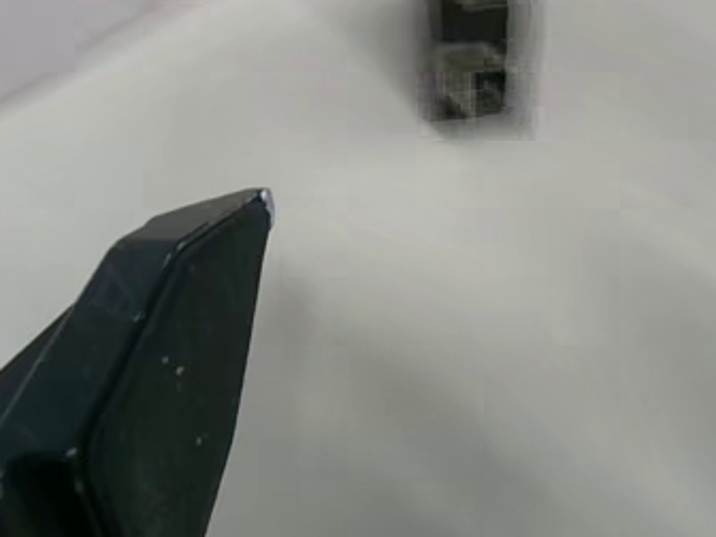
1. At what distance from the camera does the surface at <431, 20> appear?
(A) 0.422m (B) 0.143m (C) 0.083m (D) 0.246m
B
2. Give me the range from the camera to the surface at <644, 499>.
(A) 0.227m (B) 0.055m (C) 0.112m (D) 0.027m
C
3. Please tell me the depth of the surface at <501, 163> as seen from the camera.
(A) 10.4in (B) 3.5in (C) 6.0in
C
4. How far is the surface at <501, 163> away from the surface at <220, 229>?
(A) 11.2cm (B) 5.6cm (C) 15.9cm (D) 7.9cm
D
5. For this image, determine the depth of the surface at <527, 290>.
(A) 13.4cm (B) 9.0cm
A
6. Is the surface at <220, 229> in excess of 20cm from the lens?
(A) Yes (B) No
B
